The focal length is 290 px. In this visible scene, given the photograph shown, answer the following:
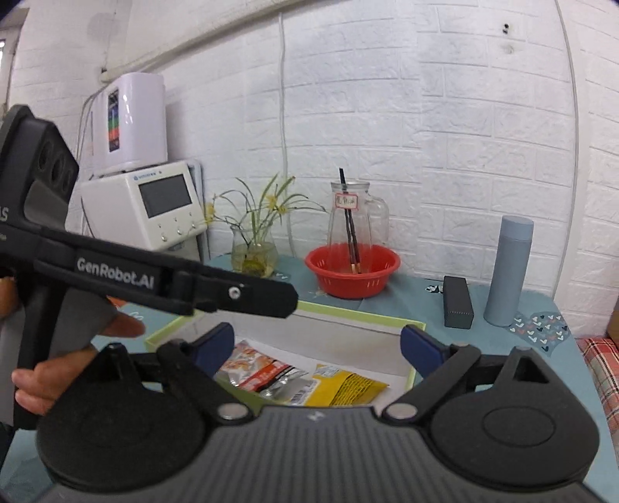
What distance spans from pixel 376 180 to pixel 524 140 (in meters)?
0.341

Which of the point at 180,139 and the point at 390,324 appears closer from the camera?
the point at 390,324

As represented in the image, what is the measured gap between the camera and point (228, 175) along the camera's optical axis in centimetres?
75.9

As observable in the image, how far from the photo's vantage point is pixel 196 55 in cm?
66.5

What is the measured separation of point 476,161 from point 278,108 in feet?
1.545

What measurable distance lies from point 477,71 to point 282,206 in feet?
1.668

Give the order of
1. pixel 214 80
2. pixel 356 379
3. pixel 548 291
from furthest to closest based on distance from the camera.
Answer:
pixel 214 80
pixel 548 291
pixel 356 379

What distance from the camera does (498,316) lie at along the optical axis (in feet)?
1.378

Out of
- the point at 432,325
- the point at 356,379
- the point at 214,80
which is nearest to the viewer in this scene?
the point at 356,379

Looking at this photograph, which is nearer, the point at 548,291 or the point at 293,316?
the point at 293,316

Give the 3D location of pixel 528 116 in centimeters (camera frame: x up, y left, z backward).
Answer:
(28.6, -42.0, -41.3)

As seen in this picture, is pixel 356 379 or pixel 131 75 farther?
pixel 131 75

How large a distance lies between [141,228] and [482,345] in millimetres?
778

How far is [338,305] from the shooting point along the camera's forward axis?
1.735 ft

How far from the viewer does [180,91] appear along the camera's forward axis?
2.392 ft

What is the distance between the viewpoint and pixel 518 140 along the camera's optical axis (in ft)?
1.449

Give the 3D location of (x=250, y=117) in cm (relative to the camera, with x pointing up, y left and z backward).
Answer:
(36.8, 18.0, -67.1)

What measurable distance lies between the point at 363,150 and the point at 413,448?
61.5 cm

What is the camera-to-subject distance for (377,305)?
0.518 meters

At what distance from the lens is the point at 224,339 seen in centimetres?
12.0

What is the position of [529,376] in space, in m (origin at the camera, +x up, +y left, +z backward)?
(-0.038, -0.068, -0.069)

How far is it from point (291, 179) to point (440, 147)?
1.066 feet

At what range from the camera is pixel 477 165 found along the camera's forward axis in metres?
0.500
